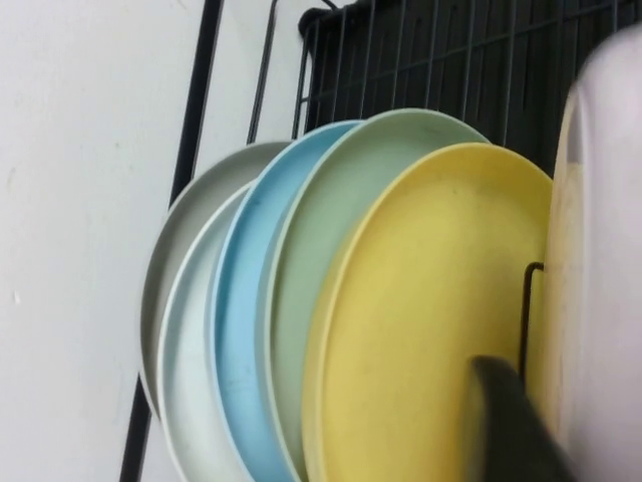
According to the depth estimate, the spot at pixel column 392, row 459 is 9 in from the camera.
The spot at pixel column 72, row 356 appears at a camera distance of 14 in.
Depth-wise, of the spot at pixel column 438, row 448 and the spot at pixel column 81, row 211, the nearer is the spot at pixel column 438, row 448.
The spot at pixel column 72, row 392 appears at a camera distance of 14 in.
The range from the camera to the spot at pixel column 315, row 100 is 19 in.
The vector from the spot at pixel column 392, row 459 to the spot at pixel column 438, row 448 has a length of 1 in.
